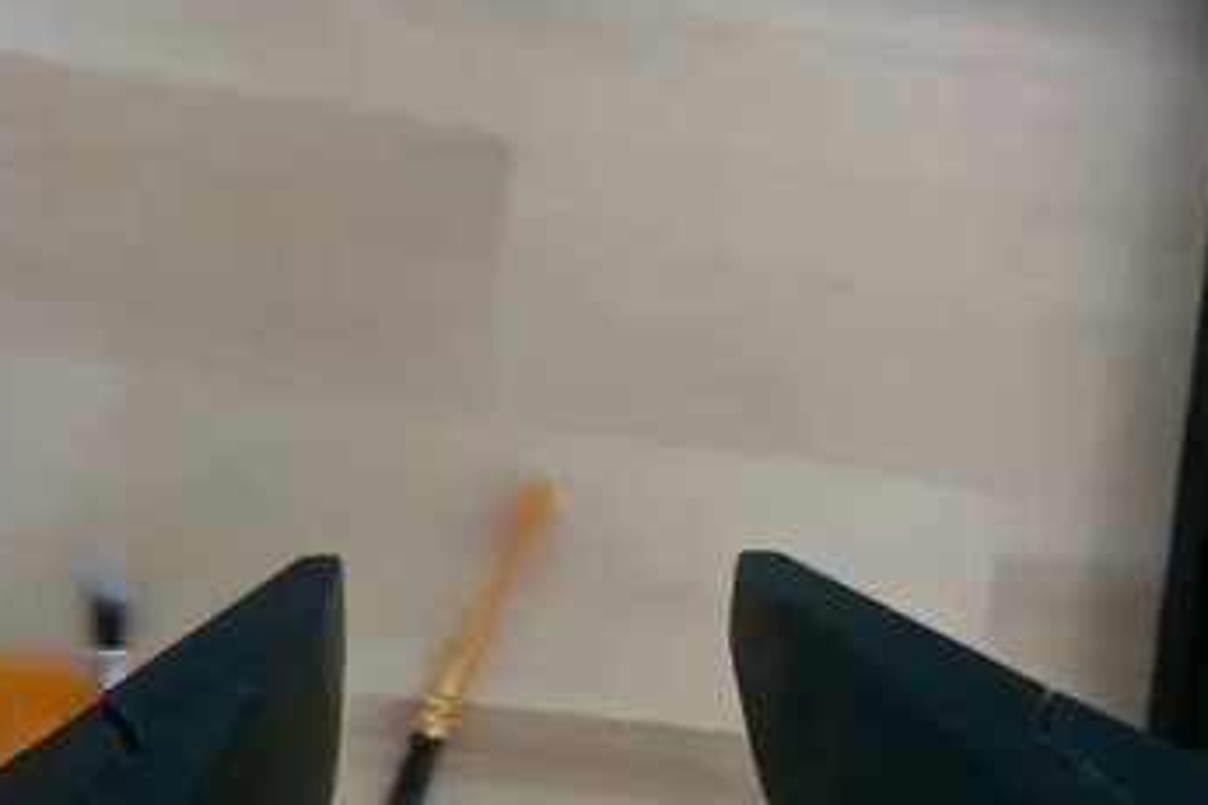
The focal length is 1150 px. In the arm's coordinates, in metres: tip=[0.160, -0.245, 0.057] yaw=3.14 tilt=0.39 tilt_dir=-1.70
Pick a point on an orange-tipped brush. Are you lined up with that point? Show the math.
Orange-tipped brush: at (460, 649)
Going straight down, the gripper lands at: (501, 546)
Error right in the picture ≈ -0.007 m
Error up in the picture ≈ -0.016 m
Picture right, in the arm's axes = (cos(yaw), sin(yaw)) = (cos(3.14), sin(3.14)) = (-1.000, 0.002)
Picture up, in the arm's axes = (-sin(yaw), cos(yaw)) = (-0.002, -1.000)
Move = error right × picture right + error up × picture up = -0.007 × (-1.000, 0.002) + (-0.016) × (-0.002, -1.000) = (0.007, 0.016) m
New position = tip + move = (0.160, -0.245) + (0.007, 0.016) = (0.167, -0.229) m
Distance to move = √(0.007² + 0.016²) = 0.017 m
Lined up (within 0.02 m)? 0.017 < 0.02, so yes
